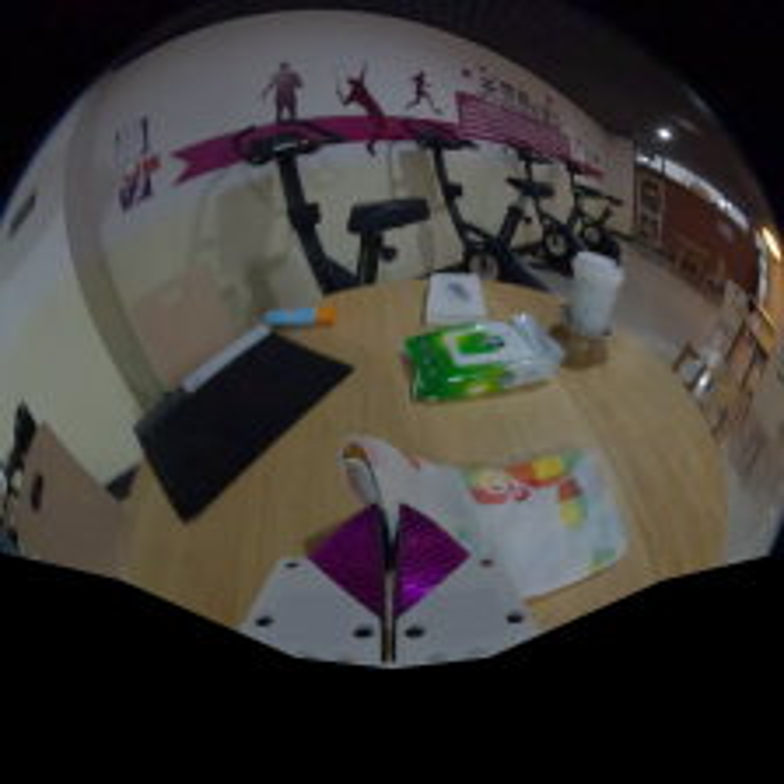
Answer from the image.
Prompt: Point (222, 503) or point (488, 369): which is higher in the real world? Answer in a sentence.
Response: It's point (488, 369).

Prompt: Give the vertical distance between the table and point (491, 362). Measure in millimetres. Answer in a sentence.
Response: It's 38 mm up.

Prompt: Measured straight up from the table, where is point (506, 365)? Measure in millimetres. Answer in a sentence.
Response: Its height is 36 mm.

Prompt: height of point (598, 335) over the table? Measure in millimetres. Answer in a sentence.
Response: Its height is 36 mm.

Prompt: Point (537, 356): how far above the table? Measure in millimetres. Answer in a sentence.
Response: It's 40 mm up.

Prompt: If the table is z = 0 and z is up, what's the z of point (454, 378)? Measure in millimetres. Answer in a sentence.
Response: Its height is 27 mm.

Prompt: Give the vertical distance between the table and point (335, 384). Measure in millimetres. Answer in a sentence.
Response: Its height is 0 mm.

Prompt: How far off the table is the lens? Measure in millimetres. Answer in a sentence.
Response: The camera is at 274 mm.

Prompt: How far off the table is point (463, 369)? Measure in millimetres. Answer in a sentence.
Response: Its height is 33 mm.

